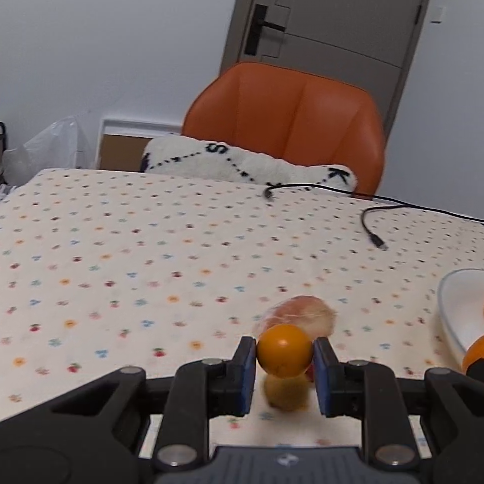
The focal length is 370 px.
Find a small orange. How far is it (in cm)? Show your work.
Location: (283, 347)
Edges: (284, 324), (284, 378)
Size in the image = 378 − 324 = 54 px
Physical size ≈ 2.3 cm
Distance = focal length × physical size ÷ size in the image = 370 × 2.3 ÷ 54 = 15.8 cm
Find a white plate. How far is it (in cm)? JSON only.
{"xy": [464, 290], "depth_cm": 33.3}
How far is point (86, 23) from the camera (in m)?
1.196
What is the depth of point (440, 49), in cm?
139.1
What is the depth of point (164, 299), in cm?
27.0
